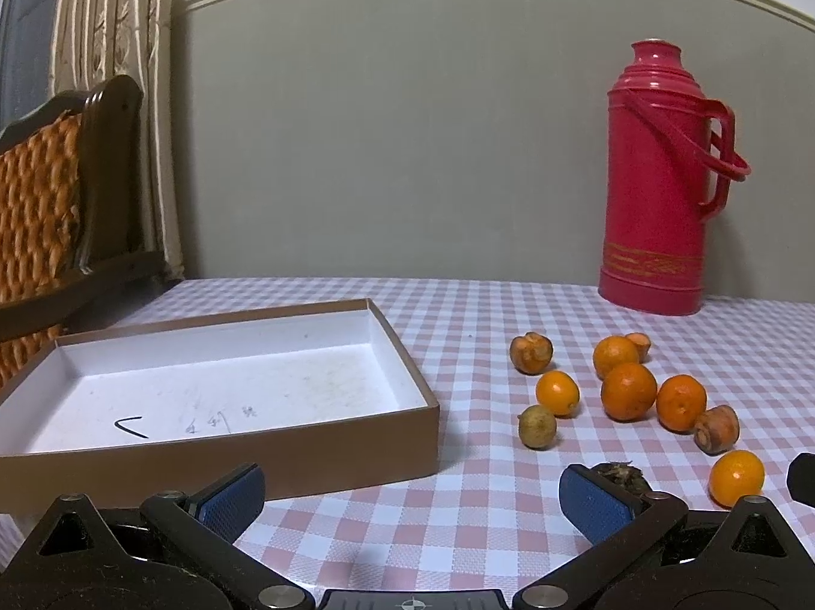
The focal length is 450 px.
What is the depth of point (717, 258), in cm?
59.4
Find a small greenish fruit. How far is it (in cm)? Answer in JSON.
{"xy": [537, 425], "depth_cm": 26.1}
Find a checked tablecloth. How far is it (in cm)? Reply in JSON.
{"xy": [474, 521], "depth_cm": 21.4}
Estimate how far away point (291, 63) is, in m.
0.594
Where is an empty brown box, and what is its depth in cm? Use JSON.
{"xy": [192, 461], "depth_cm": 20.5}
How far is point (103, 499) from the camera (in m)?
0.201
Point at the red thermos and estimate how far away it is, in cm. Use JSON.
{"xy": [663, 185], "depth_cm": 45.1}
